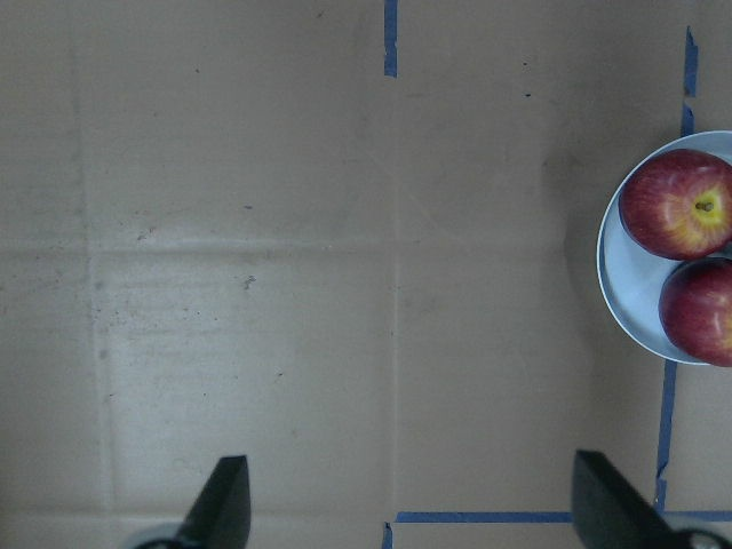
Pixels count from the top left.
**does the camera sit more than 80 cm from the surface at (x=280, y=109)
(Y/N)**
N.

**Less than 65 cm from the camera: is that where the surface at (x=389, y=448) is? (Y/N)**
Y.

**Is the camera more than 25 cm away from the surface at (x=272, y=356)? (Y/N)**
Y.

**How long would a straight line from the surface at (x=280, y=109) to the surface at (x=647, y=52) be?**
28.8 cm.

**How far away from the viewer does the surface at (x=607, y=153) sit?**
42.0 cm.

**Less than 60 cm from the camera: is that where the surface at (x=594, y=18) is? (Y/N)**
Y.

